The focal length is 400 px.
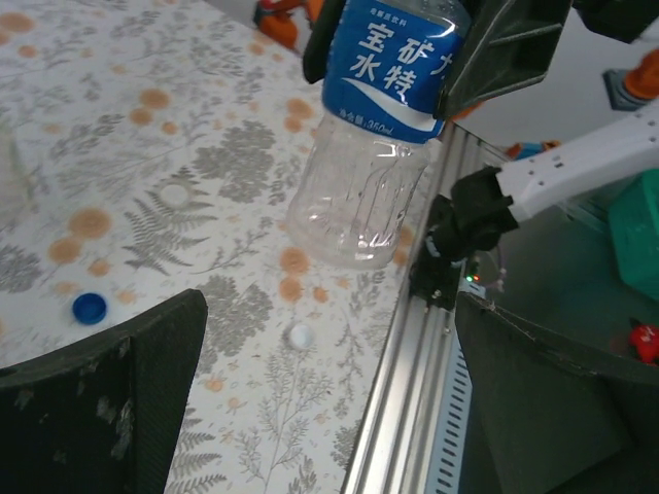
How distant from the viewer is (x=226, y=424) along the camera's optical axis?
0.400 meters

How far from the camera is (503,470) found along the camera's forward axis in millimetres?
105

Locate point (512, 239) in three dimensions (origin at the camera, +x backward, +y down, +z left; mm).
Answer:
(-693, -15, -322)

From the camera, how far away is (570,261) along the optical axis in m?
0.722

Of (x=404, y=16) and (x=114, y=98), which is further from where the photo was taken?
(x=114, y=98)

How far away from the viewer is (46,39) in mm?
544

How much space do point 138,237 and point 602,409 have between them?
47.3 cm

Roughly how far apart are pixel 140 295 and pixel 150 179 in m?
0.155

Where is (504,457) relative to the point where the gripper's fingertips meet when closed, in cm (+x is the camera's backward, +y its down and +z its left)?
(4.5, 3.6, -4.5)

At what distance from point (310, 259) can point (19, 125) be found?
383mm

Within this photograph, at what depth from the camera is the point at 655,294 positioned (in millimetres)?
721

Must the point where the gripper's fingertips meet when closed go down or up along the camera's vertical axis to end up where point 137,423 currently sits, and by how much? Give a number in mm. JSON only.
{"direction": "down", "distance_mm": 25}

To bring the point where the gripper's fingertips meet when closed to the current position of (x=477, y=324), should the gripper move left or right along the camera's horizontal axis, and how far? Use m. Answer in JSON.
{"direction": "right", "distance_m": 0.045}

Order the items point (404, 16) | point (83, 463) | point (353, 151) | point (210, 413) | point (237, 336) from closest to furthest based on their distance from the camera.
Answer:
point (83, 463)
point (404, 16)
point (353, 151)
point (210, 413)
point (237, 336)

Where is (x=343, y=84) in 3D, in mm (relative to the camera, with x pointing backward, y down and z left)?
(-170, -69, -8)

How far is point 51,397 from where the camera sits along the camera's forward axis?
0.070m

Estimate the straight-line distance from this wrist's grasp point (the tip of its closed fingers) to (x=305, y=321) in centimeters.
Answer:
34.3

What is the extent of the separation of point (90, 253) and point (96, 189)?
0.275ft

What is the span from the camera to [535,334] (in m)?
0.097

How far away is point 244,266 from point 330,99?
1.111 feet

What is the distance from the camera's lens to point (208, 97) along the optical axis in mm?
600

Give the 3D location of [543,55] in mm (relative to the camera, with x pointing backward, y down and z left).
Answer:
(-187, -90, -102)

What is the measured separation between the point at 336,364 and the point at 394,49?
381 millimetres

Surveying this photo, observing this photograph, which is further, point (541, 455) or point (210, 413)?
point (210, 413)

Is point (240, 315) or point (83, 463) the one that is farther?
point (240, 315)

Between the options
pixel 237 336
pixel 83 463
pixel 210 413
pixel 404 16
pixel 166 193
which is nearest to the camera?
pixel 83 463

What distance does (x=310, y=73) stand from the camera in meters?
0.190
